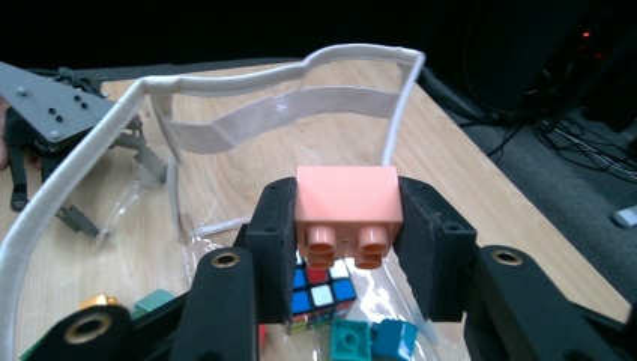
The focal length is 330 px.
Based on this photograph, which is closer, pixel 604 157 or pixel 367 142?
pixel 367 142

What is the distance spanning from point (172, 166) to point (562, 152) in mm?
1829

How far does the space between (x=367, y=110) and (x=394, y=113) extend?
0.266 ft

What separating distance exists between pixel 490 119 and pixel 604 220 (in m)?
0.62

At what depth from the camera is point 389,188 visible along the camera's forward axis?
9.9 cm

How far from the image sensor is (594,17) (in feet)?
4.64

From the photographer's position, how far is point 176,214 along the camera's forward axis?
0.914 ft

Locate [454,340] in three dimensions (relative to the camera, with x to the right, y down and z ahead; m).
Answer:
(0.127, 0.149, 0.304)

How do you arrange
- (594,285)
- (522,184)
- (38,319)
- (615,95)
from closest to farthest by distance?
1. (38,319)
2. (594,285)
3. (522,184)
4. (615,95)

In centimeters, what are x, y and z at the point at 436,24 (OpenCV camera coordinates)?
(51.2, -67.6, 140.9)

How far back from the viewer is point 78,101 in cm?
26.6

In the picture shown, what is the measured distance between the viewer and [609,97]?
65.27 inches

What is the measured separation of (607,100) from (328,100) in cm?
207.0

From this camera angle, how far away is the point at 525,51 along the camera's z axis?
4.383 feet

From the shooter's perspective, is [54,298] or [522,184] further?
[522,184]

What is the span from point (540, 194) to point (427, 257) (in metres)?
1.56

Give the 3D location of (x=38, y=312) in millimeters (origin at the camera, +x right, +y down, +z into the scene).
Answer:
(-235, 110, 273)

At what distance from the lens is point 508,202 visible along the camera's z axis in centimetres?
42.5

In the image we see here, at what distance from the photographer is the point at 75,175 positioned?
134 millimetres

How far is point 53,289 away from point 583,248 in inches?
60.11

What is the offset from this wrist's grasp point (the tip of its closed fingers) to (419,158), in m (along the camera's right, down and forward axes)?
(0.132, -0.037, 0.342)

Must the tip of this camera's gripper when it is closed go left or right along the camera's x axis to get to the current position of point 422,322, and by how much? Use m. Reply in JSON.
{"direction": "right", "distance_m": 0.091}

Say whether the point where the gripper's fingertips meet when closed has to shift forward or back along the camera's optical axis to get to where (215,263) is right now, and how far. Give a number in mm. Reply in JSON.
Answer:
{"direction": "back", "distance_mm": 46}

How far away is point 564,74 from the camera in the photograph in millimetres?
1553

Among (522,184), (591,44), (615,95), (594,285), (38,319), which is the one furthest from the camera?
(615,95)

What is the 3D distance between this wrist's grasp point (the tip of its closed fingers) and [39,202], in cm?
11.5

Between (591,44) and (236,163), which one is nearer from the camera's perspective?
(236,163)
